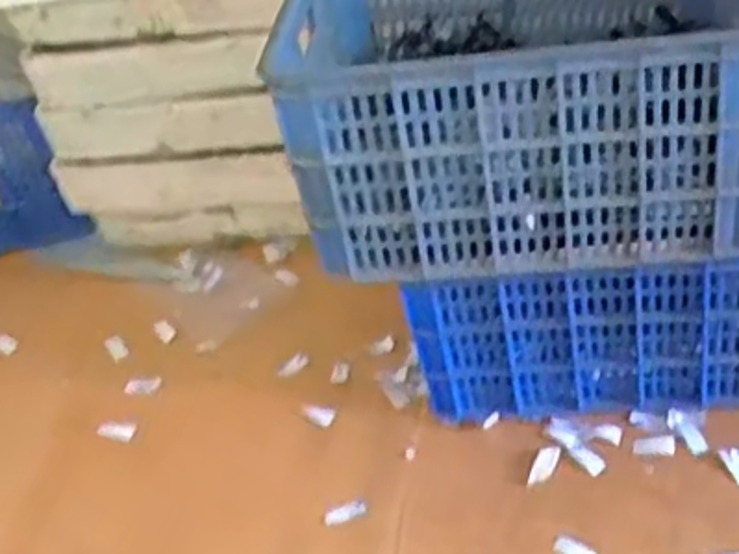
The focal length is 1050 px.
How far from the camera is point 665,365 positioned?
1179 mm

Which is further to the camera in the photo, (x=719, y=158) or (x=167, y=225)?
(x=167, y=225)

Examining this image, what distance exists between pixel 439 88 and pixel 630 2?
372 millimetres

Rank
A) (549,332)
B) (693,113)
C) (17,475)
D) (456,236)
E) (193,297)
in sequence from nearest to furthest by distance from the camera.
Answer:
1. (693,113)
2. (456,236)
3. (549,332)
4. (17,475)
5. (193,297)

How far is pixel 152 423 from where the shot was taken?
1358 millimetres

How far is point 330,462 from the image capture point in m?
1.26

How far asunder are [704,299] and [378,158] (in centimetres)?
39.7

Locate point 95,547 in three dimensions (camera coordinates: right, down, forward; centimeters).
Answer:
(-30.5, 30.4, 125.1)

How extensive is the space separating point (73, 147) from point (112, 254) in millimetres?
179

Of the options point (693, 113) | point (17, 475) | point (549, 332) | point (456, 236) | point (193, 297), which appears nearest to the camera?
point (693, 113)

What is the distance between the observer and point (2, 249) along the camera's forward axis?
1.62 m

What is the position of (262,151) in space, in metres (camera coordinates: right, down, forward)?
(-0.141, -0.169, 1.430)

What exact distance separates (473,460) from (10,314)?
698 mm

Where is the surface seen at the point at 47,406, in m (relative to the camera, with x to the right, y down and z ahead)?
(-0.405, 0.164, 1.413)

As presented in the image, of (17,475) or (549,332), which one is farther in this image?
(17,475)

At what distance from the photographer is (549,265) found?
1.07m

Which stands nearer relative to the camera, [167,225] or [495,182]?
[495,182]

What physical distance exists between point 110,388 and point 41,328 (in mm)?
162

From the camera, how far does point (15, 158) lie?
61.27 inches

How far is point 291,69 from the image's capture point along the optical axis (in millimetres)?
985

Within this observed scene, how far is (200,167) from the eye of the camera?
4.803 ft

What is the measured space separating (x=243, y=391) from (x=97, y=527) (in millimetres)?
226

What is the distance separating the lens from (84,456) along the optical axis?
1.34 meters
